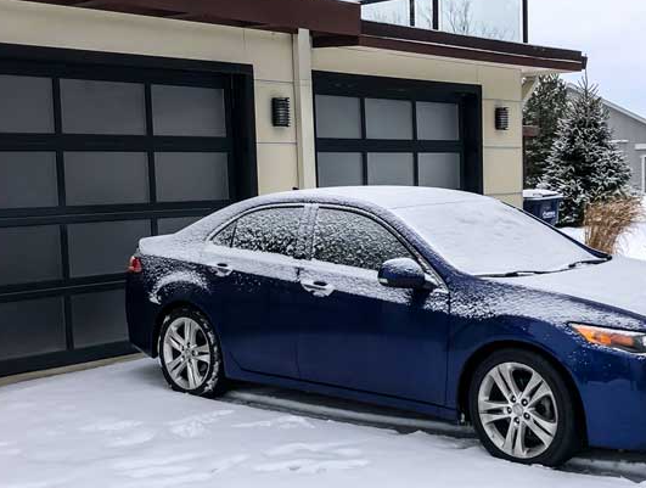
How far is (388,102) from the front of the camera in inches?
451

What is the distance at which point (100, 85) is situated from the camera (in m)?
8.82

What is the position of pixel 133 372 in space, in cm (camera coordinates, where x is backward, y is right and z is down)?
(-836, -152, 104)

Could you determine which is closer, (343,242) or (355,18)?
(343,242)

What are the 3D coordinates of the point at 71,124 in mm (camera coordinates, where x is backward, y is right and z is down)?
(-8598, -2054, -976)

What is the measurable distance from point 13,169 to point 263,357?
9.41ft

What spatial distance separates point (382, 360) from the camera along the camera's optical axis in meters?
6.06

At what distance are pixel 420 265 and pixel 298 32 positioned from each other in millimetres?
4660

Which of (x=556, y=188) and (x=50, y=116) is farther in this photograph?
(x=556, y=188)

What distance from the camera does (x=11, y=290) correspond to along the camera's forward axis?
8.30 m

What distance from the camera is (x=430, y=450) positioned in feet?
18.9

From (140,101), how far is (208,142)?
840 millimetres

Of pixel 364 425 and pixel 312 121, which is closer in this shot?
pixel 364 425

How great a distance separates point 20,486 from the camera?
542 cm

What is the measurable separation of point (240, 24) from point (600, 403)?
5678 mm

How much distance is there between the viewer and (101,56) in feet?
28.4

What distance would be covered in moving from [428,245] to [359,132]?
520 cm

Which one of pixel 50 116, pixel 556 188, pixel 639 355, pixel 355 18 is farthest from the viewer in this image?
pixel 556 188

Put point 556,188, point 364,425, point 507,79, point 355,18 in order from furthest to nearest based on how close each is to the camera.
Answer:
1. point 556,188
2. point 507,79
3. point 355,18
4. point 364,425

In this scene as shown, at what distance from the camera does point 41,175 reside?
333 inches

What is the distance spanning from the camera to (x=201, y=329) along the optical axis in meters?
7.24

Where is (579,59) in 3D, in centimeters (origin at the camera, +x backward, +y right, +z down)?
(-1291, 331, -239)

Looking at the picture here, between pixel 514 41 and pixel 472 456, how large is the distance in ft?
25.1
